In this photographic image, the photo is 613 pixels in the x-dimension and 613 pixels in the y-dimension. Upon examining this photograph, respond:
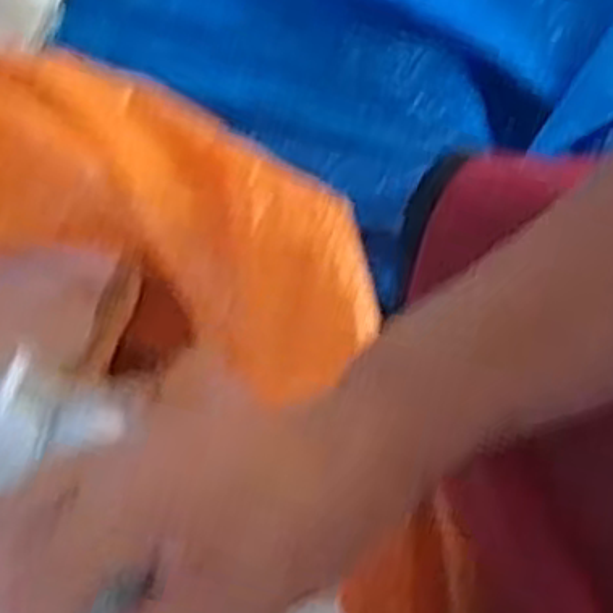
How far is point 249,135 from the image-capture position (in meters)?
0.903

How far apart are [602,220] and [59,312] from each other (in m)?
0.551

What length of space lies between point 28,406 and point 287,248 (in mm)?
187

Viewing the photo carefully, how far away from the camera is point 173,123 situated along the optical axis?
2.439 ft

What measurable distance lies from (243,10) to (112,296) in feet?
1.023

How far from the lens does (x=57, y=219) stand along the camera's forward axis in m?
0.739

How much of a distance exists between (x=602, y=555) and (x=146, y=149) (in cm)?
43.3

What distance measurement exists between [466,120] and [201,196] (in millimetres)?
266

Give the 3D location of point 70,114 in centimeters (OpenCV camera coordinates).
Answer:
(-15.6, -13.0, 73.0)

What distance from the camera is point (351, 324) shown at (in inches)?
27.05

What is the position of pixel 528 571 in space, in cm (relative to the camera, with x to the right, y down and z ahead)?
(8.4, 9.9, 40.4)

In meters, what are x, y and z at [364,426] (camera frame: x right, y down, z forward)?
(0.020, 0.038, 0.353)

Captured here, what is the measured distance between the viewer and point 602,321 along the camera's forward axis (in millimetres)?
354

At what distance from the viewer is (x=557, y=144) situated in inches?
31.22

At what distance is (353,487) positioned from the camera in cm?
34.9

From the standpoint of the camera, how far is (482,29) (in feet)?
2.902

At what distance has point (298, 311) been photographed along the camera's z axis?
695 millimetres

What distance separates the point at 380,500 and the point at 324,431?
2.8 cm
